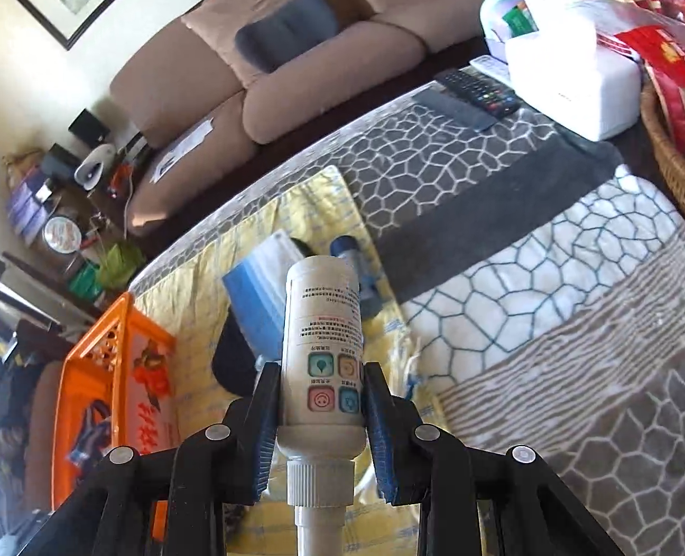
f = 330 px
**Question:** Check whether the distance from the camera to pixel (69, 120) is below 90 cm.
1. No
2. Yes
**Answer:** 1

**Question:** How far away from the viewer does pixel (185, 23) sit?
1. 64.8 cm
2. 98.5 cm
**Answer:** 2

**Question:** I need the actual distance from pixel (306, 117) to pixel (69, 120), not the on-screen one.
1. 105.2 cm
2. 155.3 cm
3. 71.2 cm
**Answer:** 2

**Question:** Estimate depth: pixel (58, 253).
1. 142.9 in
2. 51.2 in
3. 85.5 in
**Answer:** 2

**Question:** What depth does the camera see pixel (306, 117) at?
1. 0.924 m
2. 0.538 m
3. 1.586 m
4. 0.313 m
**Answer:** 1

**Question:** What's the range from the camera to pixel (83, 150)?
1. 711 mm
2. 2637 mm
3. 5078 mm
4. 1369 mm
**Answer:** 4

